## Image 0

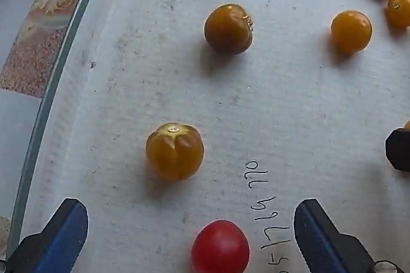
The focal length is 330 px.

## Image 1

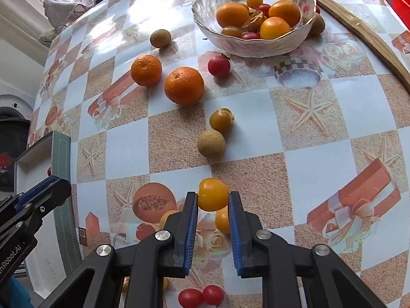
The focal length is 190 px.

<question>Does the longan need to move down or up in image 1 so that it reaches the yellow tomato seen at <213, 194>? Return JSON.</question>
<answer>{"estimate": "down"}</answer>
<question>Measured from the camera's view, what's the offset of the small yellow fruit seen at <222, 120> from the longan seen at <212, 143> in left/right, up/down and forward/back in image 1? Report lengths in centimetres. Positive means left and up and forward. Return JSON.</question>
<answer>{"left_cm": -0.9, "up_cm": 2.0, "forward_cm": 0.6}</answer>
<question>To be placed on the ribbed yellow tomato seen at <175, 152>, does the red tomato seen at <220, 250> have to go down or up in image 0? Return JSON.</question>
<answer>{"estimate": "up"}</answer>
